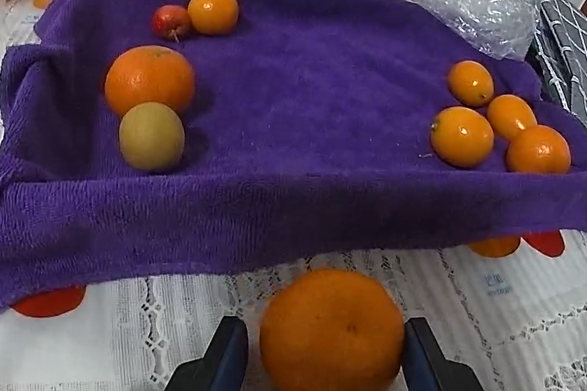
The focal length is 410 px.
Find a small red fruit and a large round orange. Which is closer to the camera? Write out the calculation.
Small red fruit: at (171, 20), depth ≈ 20.9 cm
Large round orange: at (332, 330), depth ≈ 10.2 cm
Comparison: 10.2 < 20.9
Closer: large round orange
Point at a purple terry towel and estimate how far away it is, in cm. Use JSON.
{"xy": [306, 155], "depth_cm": 18.7}
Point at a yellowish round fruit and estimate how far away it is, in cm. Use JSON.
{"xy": [149, 130], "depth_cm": 13.8}
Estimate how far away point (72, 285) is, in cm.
11.7
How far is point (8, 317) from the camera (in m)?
0.10
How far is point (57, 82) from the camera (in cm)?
13.9
